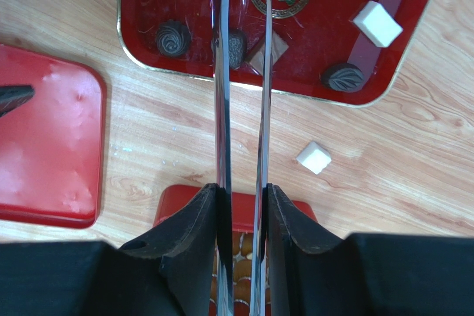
The dark swirl — how far ahead of the fingertips along the approach axis (m)?
About 0.132 m
you're the gripper. is the dark red tray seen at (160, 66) less than 0.06 m from your fingertips?
Nope
How big is the sideways gap from the hand to the white cube, and which way (m)?
Right by 0.115 m
How far past the fingertips, in the pointing direction, is the dark chocolate (m)?
About 0.134 m
Would a move to the left bring the gripper in line with the dark swirl?
Yep
how far till the fingertips are even with the white cube
Report lengths in m.
About 0.152 m
